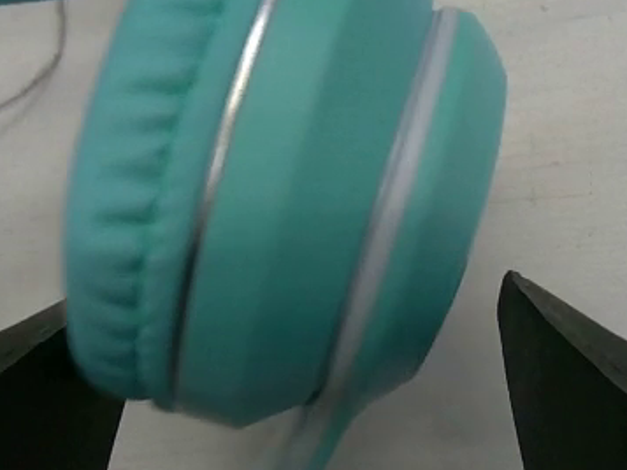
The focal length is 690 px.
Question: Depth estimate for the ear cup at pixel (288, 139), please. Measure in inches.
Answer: about 3.2 in

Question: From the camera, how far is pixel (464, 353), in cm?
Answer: about 21.0 cm

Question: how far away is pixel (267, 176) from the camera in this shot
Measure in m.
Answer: about 0.081 m

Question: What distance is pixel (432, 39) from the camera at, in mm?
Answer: about 94 mm

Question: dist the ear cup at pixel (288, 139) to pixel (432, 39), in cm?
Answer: about 2.8 cm

